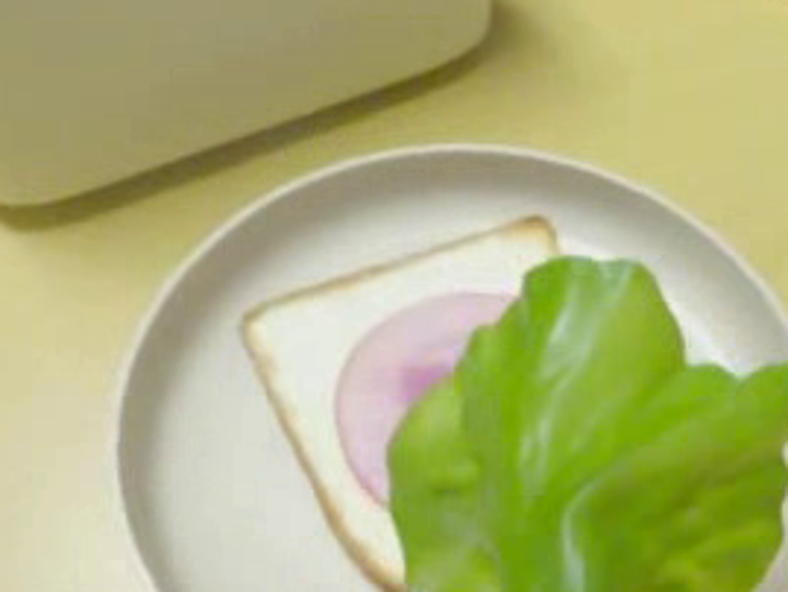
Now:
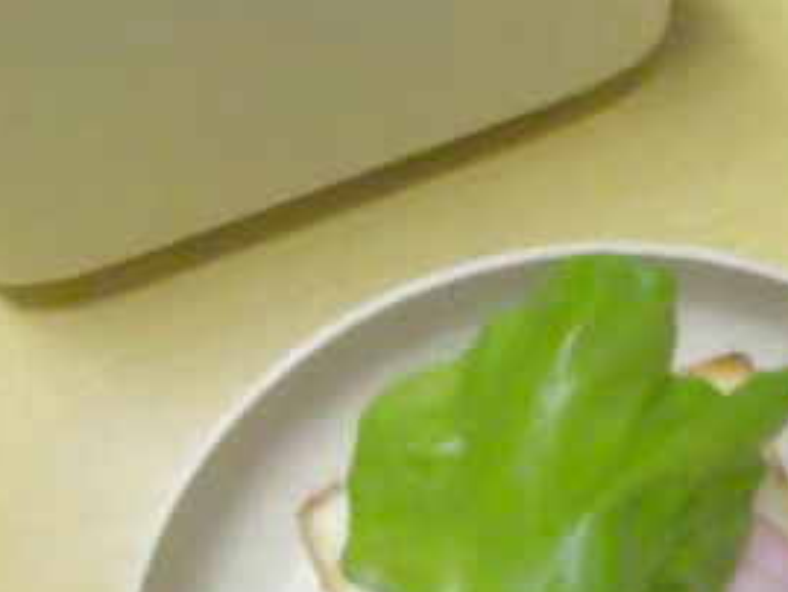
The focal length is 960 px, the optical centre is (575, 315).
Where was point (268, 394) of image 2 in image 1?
[221, 243]
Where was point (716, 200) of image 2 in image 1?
[524, 143]
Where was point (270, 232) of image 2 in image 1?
[207, 174]
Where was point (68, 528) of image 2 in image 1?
[60, 377]
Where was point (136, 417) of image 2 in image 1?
[111, 298]
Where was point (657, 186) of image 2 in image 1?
[482, 135]
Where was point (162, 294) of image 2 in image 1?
[129, 217]
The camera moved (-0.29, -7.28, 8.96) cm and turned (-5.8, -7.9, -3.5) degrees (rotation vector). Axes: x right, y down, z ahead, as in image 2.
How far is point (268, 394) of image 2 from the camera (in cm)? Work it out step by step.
Match in image 1: (221, 243)
Lens distortion: too large to triangulate
Estimated depth ≈ 17.8 cm
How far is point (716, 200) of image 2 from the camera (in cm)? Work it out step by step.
Match in image 1: (524, 143)
Lens distortion: too large to triangulate
Estimated depth ≈ 25.0 cm
